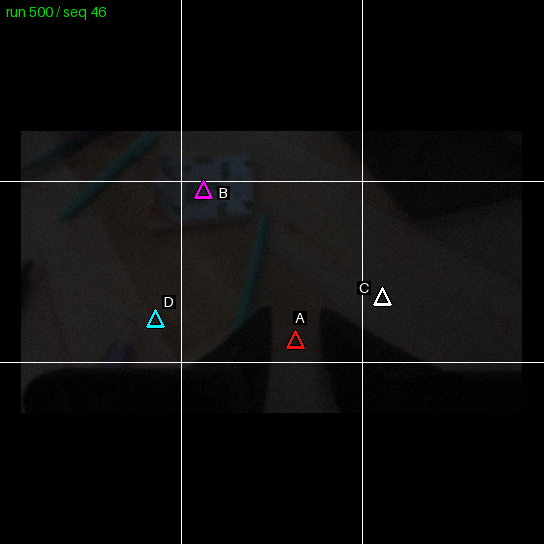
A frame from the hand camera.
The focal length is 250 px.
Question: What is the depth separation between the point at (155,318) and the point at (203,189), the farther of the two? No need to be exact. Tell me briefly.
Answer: Depth difference is 5 cm.

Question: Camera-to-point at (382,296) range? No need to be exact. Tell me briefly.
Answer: 13 cm.

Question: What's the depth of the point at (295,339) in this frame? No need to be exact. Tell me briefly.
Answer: About 13 cm.

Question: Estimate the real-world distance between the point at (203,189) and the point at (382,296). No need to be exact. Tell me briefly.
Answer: Straight line: 15 cm.

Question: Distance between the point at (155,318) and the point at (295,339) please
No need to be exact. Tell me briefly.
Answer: Around 8 cm, point to point.

